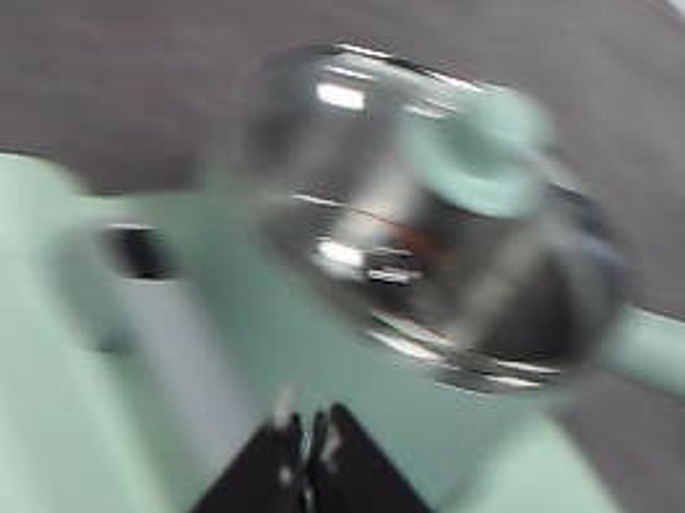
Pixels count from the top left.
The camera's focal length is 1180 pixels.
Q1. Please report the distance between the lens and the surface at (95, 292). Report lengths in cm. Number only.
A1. 35.8

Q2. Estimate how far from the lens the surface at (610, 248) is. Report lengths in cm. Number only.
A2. 44.8

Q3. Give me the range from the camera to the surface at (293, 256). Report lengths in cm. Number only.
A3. 36.5

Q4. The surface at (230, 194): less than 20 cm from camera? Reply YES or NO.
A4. NO.

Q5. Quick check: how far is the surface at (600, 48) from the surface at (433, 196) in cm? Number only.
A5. 61.0

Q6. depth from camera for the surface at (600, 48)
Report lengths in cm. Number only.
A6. 95.9

